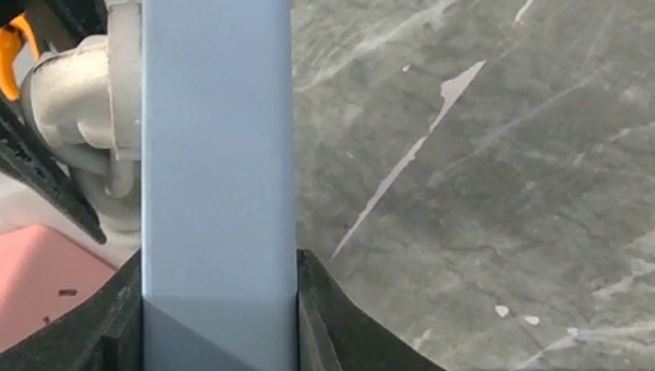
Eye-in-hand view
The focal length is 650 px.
### Estimate depth: the spot at (x=197, y=310).
About 10.7 cm.

### Between the spot at (x=215, y=256) and the spot at (x=556, y=137), what's the distance?
About 17.2 cm.

### Work out how far the spot at (x=218, y=0) is from the spot at (x=389, y=233).
About 17.1 cm.

### Quick one: depth of the spot at (x=44, y=86)?
About 14.3 cm.

### Check if the spot at (x=389, y=233) is closer to camera than the spot at (x=218, y=0).
No.

### So which is further, the spot at (x=215, y=256) or the spot at (x=588, y=353)?
The spot at (x=588, y=353).

